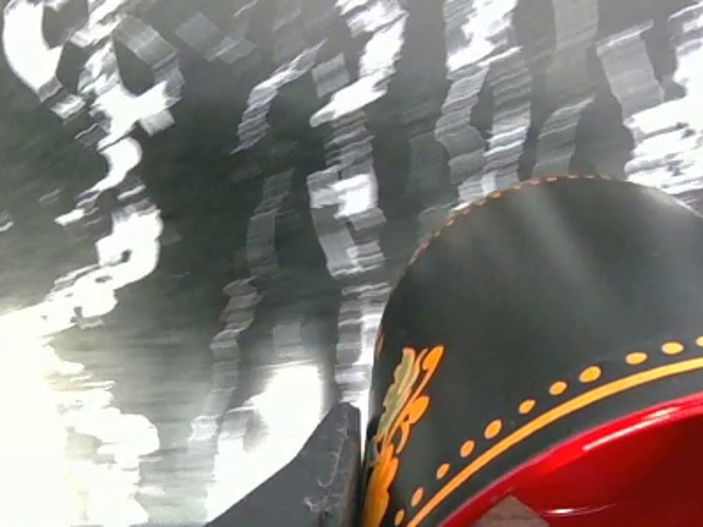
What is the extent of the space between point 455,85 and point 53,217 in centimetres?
16.5

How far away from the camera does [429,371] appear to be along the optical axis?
0.106 metres

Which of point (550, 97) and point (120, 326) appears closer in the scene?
point (120, 326)

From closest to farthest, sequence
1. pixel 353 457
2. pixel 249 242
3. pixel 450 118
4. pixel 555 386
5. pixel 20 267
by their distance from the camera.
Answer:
pixel 555 386 < pixel 353 457 < pixel 20 267 < pixel 249 242 < pixel 450 118

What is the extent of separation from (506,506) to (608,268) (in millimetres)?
40

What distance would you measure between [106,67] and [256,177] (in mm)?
63

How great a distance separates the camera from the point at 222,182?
26.8 centimetres

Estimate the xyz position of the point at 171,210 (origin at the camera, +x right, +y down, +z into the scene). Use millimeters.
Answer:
(-66, -19, 263)

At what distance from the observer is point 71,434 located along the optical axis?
25.8 centimetres

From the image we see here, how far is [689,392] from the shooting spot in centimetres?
7.2

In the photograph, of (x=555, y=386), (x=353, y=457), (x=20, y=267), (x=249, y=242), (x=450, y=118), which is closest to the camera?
(x=555, y=386)

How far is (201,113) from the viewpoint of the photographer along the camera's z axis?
0.865 ft

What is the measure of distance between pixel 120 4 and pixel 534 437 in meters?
0.230

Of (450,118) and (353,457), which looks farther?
(450,118)

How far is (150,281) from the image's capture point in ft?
0.861

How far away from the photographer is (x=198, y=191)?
265 mm

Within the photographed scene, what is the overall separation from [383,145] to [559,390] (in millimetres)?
214

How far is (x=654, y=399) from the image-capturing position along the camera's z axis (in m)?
0.072

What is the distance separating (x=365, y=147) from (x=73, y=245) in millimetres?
117

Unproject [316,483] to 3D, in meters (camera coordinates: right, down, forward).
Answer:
(-0.005, 0.030, 0.093)

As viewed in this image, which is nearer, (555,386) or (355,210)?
(555,386)

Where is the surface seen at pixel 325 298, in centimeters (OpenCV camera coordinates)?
(-1.1, 1.5, 28.4)

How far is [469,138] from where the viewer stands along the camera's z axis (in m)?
0.298
